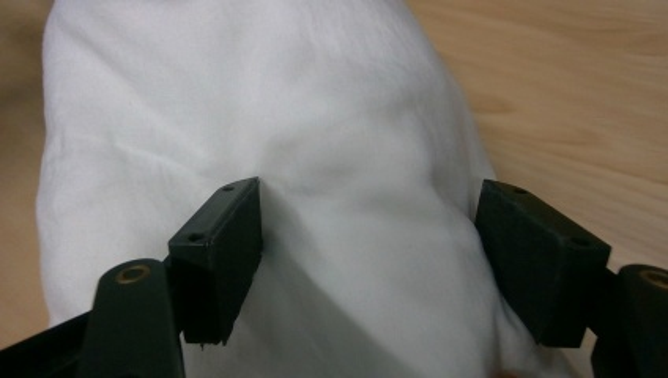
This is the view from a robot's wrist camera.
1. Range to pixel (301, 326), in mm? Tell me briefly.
The camera is separated from pixel (301, 326) by 91 mm.
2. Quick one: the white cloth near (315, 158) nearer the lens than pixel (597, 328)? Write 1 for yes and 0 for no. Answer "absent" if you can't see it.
0
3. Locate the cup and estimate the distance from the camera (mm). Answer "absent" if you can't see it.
absent
